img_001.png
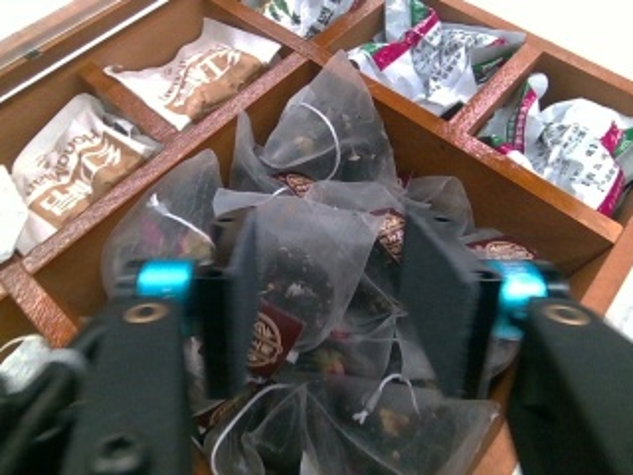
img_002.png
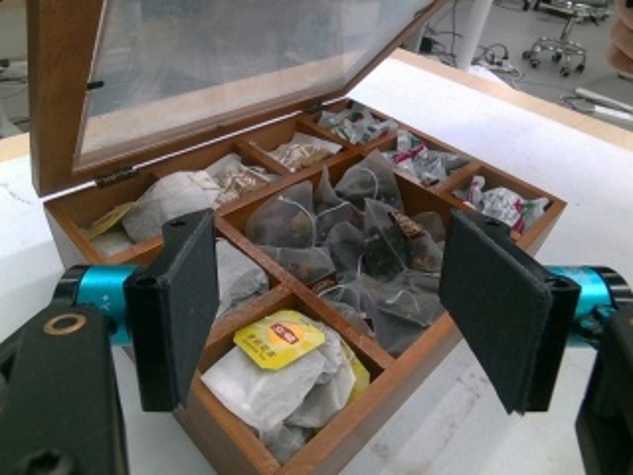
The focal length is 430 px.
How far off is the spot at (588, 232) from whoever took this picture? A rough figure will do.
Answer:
36 cm
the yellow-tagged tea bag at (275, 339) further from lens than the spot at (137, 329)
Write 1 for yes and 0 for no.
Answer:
1
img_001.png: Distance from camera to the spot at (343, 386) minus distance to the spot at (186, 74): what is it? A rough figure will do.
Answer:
-4 cm
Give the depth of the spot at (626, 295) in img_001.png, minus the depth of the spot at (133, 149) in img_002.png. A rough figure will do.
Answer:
-6 cm
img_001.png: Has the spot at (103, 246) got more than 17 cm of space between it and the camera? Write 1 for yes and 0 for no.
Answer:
0
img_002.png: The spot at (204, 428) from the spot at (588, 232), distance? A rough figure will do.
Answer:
34 cm
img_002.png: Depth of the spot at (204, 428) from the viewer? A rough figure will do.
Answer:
16 cm
